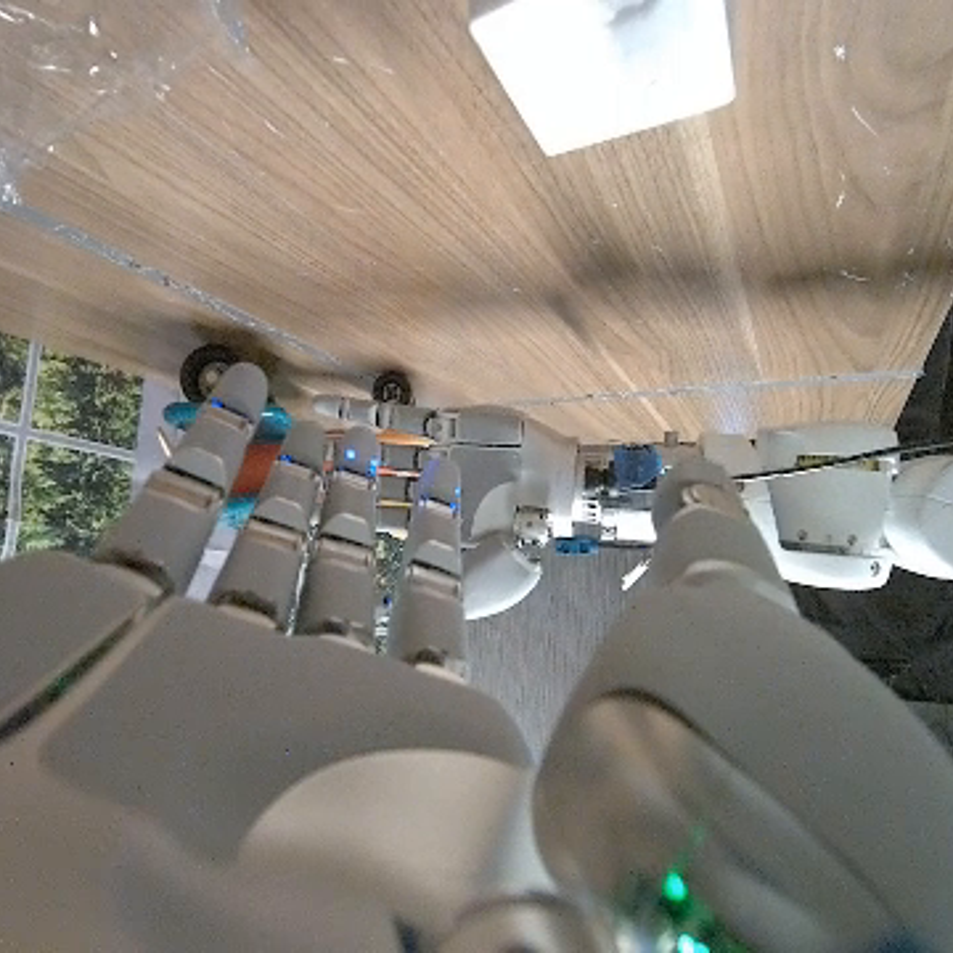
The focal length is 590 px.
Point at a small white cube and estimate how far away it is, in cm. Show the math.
Position in the image: (602, 62)
Opposite edges: (499, 78), (731, 78)
Size in the image = 731 - 499 = 232 px
Real size: about 6.0 cm
Depth = focal length * real size / size in the image = 590 * 6.0 / 232 = 15.3 cm
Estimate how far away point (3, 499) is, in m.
0.567
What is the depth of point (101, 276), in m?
0.427
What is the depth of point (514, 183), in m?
0.287
